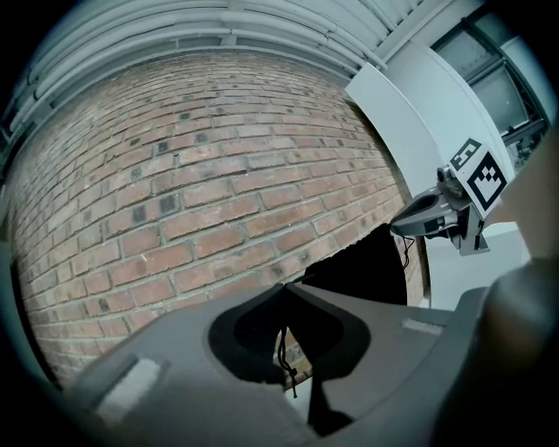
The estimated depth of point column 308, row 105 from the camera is 49.9 cm.
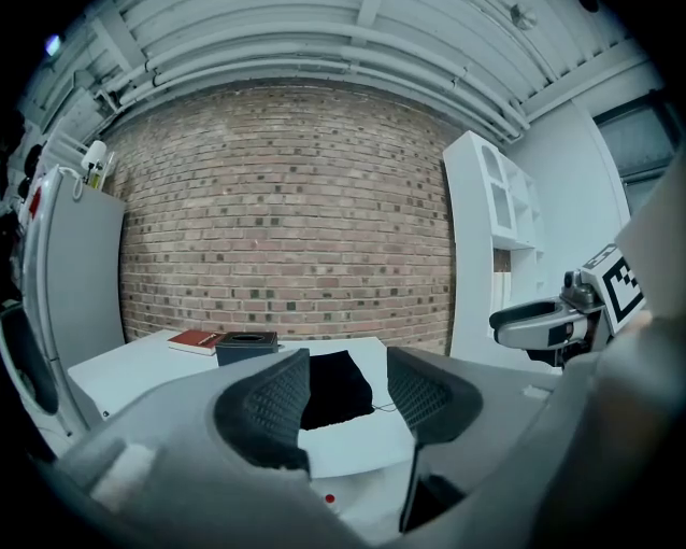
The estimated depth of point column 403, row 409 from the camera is 7.1 cm.
